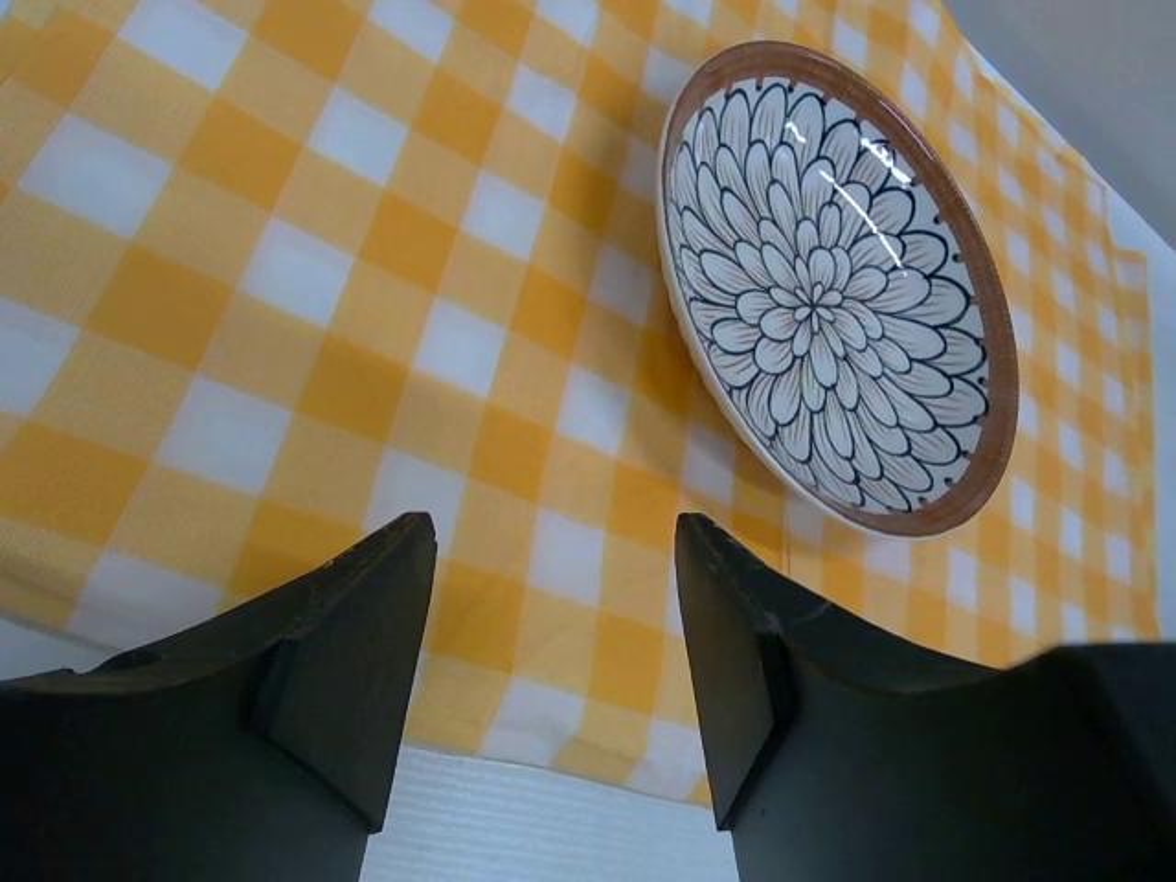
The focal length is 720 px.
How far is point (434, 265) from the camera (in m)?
0.22
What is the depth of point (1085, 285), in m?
0.46
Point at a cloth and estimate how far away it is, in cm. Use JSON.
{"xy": [276, 276], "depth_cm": 19.4}
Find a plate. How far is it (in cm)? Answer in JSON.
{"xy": [836, 294], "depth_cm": 31.6}
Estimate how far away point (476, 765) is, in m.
0.19
